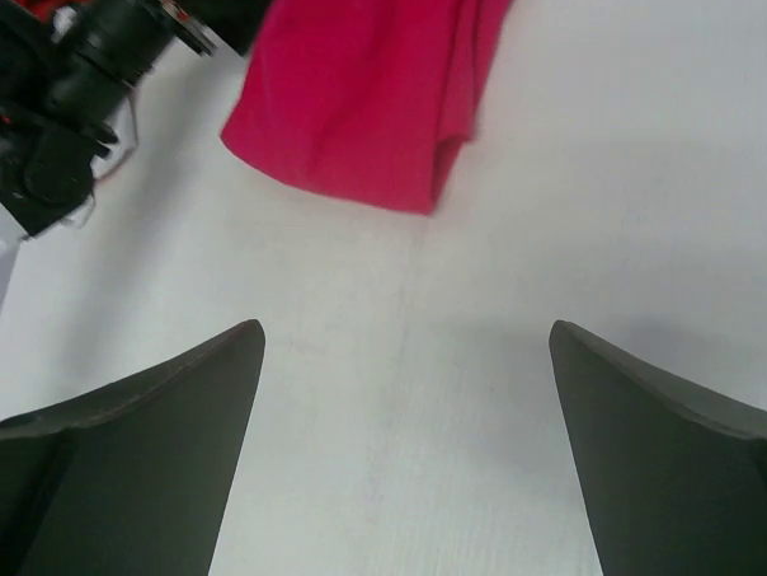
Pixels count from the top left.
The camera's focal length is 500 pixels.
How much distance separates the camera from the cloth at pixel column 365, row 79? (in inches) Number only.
12.8
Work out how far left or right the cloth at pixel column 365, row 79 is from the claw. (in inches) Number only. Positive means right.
-1.1
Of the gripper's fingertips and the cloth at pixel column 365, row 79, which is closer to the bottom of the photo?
the gripper's fingertips
